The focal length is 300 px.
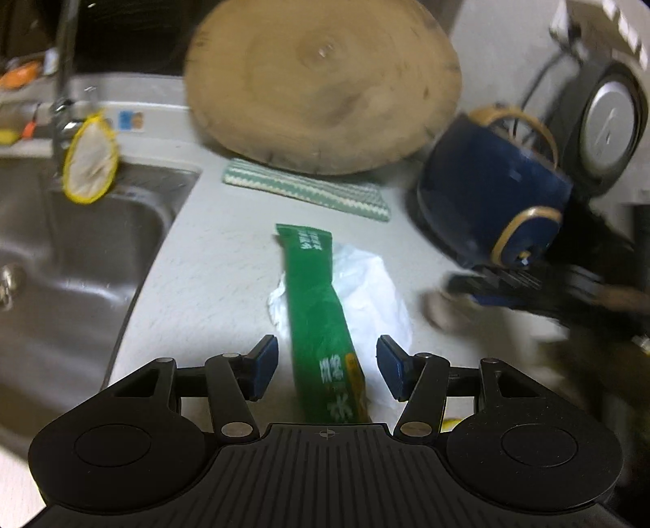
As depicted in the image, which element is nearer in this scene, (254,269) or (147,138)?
(254,269)

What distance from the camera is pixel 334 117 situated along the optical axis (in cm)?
38.1

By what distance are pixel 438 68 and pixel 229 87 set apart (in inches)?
11.80

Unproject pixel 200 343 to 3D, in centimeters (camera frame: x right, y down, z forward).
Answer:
(-9.2, 5.5, 20.5)

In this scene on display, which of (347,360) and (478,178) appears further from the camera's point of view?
(478,178)

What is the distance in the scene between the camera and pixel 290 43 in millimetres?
332

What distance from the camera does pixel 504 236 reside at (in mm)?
319

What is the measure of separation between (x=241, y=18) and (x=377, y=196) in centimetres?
34.3

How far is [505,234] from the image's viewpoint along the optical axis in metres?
0.317

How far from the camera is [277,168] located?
42.0 cm

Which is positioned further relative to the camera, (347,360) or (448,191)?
(448,191)

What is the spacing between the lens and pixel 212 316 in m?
0.227

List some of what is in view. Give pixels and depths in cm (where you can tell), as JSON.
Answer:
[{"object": "green-striped cloth", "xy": [308, 190], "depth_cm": 39.0}, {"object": "yellow-rimmed strainer", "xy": [90, 163], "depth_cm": 29.9}, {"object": "crumpled white tissue", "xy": [373, 292], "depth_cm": 24.9}, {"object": "steel sink", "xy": [61, 263]}, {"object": "long green snack wrapper", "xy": [321, 316], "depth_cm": 21.5}, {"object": "pale countertop", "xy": [212, 263], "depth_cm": 26.7}]

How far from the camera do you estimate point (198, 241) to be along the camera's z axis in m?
0.283

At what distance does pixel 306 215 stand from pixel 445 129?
24.5cm

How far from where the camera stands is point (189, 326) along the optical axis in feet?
0.699

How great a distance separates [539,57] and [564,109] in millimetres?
108

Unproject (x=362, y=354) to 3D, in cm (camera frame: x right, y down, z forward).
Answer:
(2.9, 6.8, 23.1)
